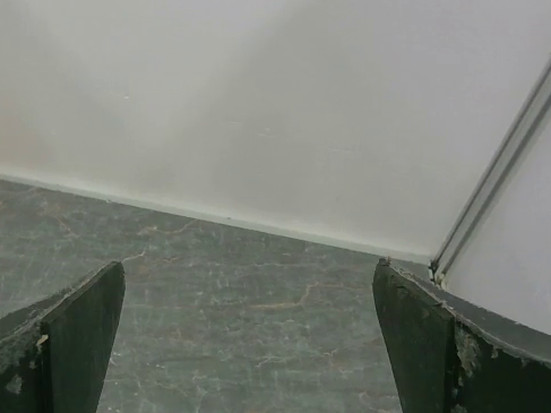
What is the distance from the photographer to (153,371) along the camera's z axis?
0.565 m

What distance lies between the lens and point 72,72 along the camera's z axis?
678mm

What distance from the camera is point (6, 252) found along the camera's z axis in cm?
67.2

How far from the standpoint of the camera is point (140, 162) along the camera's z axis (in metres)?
0.771

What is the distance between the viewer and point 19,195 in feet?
2.530

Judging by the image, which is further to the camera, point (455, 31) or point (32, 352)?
point (455, 31)

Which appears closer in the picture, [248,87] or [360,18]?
[360,18]

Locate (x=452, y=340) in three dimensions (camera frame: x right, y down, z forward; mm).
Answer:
(38, 28, 95)

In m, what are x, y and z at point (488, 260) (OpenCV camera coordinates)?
(0.317, 0.081, 0.671)

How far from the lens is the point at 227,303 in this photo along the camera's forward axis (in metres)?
0.664

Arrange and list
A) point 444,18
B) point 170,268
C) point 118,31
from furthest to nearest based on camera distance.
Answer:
point 170,268 > point 118,31 > point 444,18

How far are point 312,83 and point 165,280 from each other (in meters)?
0.370

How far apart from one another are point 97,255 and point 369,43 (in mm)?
516

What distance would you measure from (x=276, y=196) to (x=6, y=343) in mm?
707

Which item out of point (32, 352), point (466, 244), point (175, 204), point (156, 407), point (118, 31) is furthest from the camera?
point (175, 204)

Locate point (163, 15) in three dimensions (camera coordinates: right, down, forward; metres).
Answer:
(-0.156, -0.265, 0.610)

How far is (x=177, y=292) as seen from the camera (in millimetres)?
666

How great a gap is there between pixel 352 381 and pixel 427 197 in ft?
1.083

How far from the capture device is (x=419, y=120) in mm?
666

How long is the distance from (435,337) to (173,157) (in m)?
0.697

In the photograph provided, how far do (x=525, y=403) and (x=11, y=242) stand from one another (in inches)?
30.51

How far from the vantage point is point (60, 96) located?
70.8 cm

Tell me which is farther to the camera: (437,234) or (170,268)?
(437,234)
